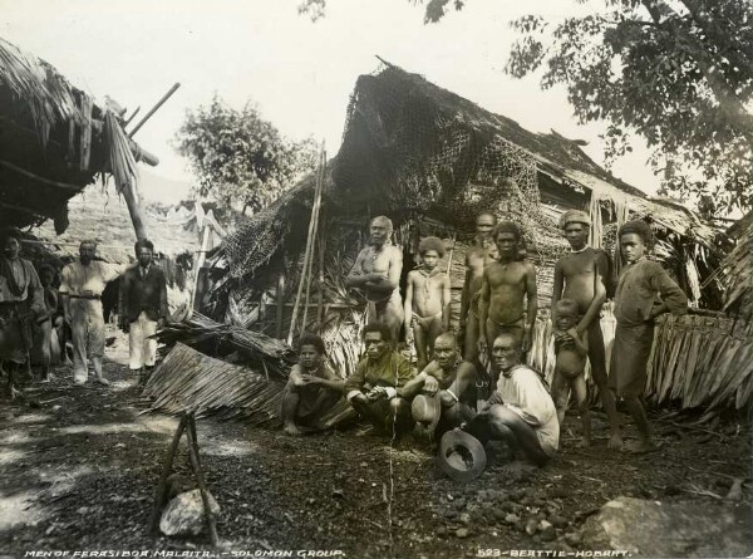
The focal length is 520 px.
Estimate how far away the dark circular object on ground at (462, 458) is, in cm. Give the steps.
Opposite edges: (460, 428), (460, 482)
Actual size ≈ 29.2 cm
Apparent size = 482 − 428 = 54 px
Distance from the camera = focal length × actual size / apparent size = 520 × 29.2 / 54 = 281.2 cm
